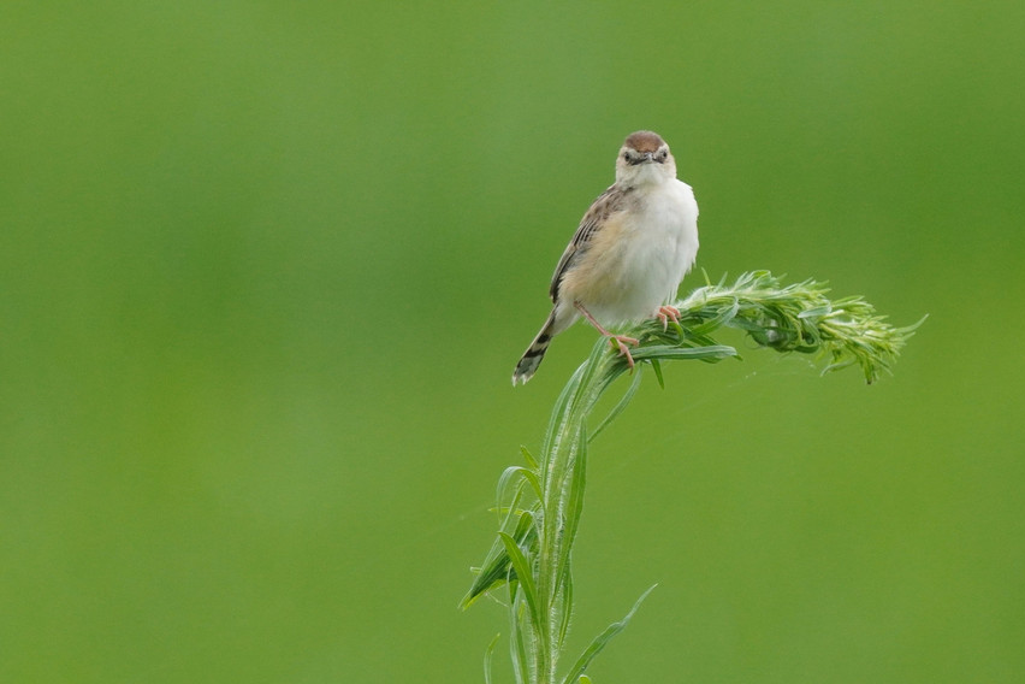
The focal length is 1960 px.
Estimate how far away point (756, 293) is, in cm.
41.1
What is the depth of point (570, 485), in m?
0.37
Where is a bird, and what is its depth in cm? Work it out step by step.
Location: (624, 253)
Opposite edges: (519, 383), (674, 160)
Span in pixels = √((674 − 519)² + (383 − 160)²) = 272 px
Actual span ≈ 8.9 cm
Distance from the camera = focal length × actual span / span in pixels = 1960 × 8.9 / 272 = 64.1 cm
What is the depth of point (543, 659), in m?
0.37
